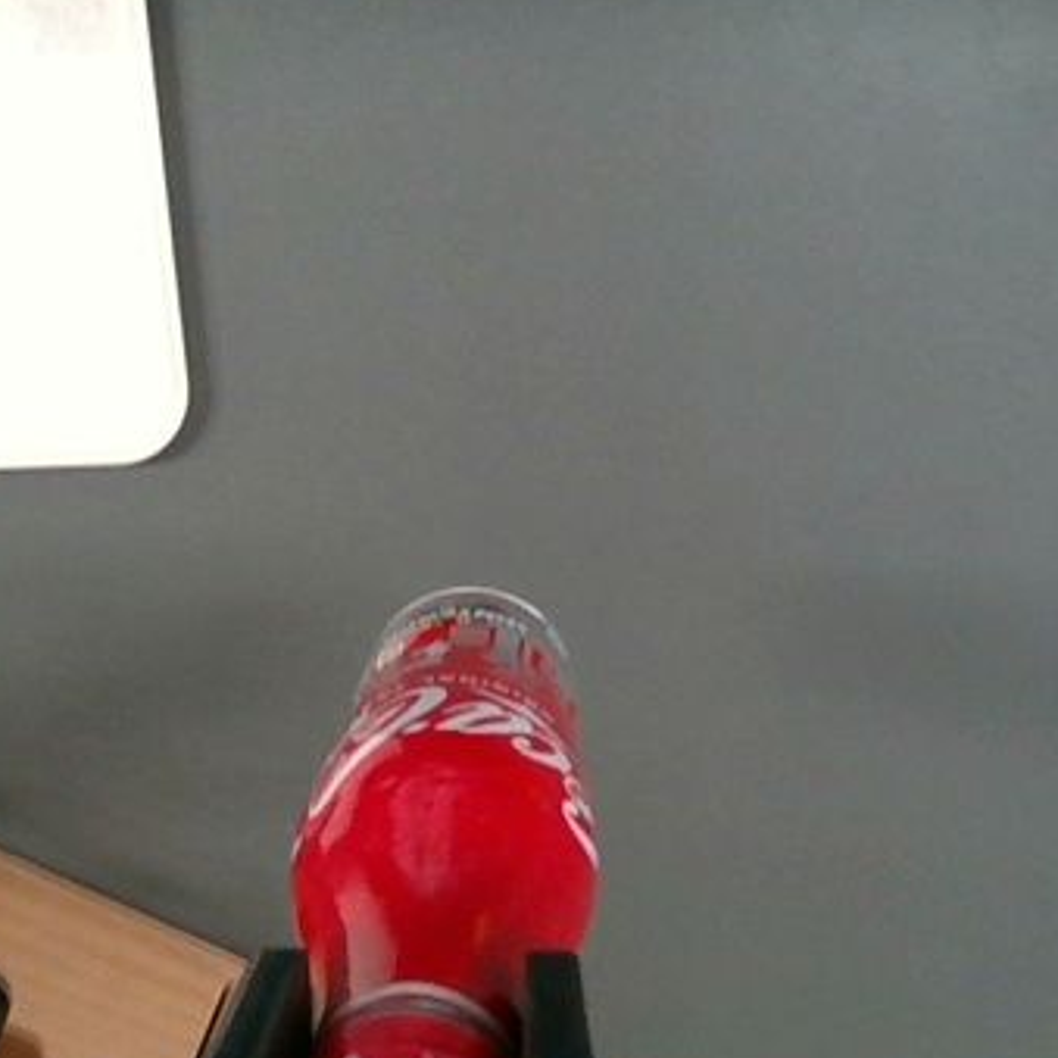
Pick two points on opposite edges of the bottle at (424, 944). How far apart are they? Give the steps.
Real size ≈ 4.1 cm
Opposite edges: (301, 944), (582, 944)
Size in pixels = 582 − 301 = 281 px
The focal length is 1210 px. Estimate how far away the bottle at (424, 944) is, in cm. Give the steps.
Distance = focal length × real size / size in pixels = 1210 × 4.1 / 281 = 17.7 cm
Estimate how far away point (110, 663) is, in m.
0.576
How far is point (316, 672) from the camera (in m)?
0.576
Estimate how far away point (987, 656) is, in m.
0.568
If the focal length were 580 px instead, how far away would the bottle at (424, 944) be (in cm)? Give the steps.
Distance = focal length × real size / size in pixels = 580 × 4.1 / 281 = 8.5 cm
